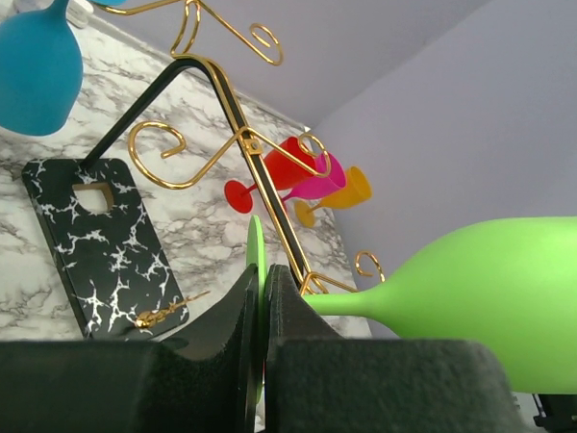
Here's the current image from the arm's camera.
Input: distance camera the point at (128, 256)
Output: 49.9 cm
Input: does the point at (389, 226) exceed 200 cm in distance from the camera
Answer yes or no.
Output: no
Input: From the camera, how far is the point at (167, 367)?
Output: 3.5 cm
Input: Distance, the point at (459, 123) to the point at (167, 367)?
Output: 98.4 cm
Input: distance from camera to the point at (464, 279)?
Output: 15.0 cm
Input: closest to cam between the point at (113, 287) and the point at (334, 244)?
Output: the point at (113, 287)
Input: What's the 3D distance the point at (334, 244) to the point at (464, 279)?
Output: 82.6 cm
